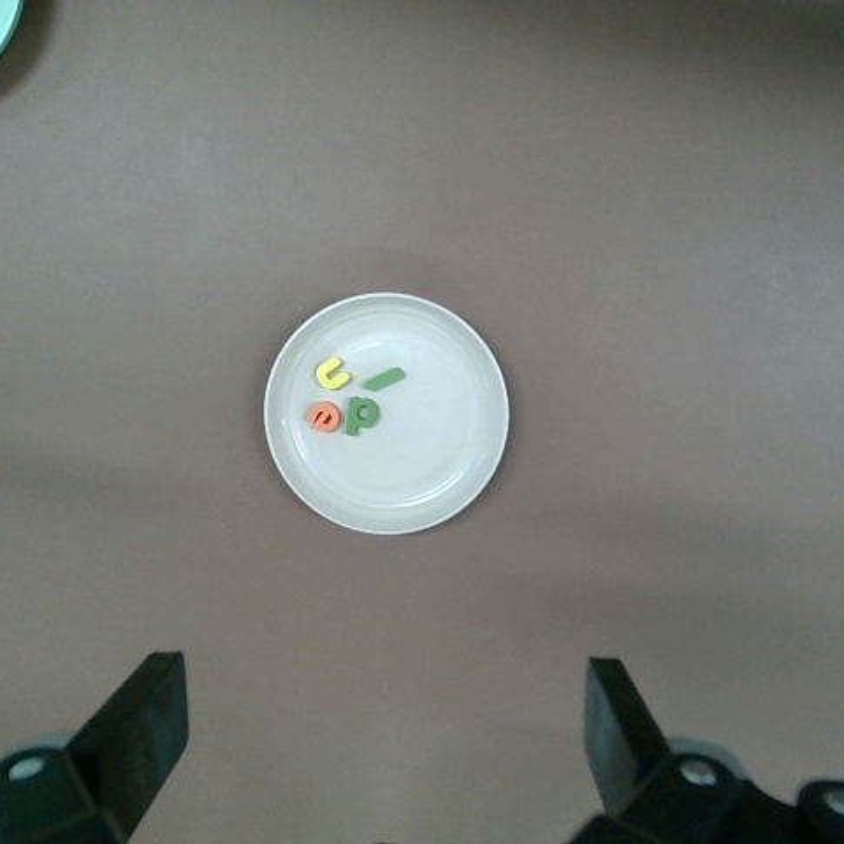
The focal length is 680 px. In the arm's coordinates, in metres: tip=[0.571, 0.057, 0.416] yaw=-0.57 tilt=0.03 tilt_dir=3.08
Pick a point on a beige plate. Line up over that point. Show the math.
Beige plate: at (433, 458)
Spot straight below the gripper: (430, 432)
Offset right in the image ≈ 0.002 m
Offset up in the image ≈ -0.022 m
Image right, in the arm's axes = (cos(yaw), sin(yaw)) = (cos(-0.57), sin(-0.57)) = (0.842, -0.540)
Image up, in the arm's axes = (-sin(yaw), cos(yaw)) = (0.540, 0.842)
Move = offset right × image right + offset up × image up = 0.002 × (0.842, -0.540) + (-0.022) × (0.540, 0.842) = (-0.010, -0.020) m
Target = tip + move = (0.571, 0.057) + (-0.010, -0.020) = (0.561, 0.037) m
Length of the move = √((-0.010)² + (-0.020)²) = 0.022 m
Lined up to begin with (within 0.02 m)? 0.022 ≥ 0.02, so no
